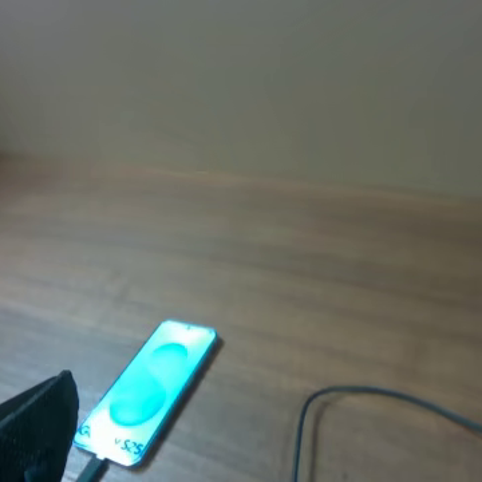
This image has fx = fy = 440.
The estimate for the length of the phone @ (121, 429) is 14.5 cm.
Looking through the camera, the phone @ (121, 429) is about 35.9 cm away.
